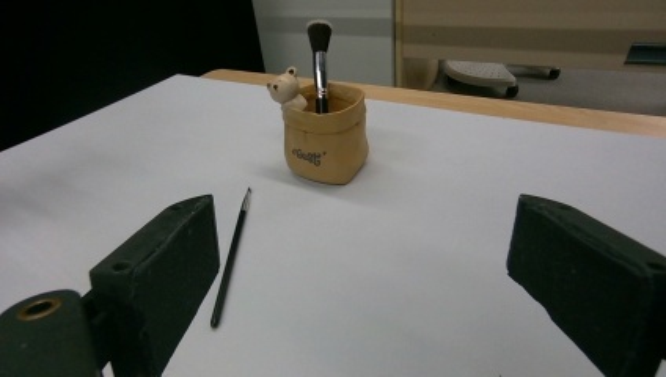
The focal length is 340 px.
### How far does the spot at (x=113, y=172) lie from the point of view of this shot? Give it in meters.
Approximately 0.403 meters.

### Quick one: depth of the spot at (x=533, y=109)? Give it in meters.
Maybe 0.449 meters.

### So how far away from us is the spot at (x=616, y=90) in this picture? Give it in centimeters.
It's roughly 172.0 centimeters from the lens.

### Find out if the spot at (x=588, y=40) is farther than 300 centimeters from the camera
No

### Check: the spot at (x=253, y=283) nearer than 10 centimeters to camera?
No

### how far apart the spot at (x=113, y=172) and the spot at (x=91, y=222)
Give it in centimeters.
I'd say 9.3 centimeters.

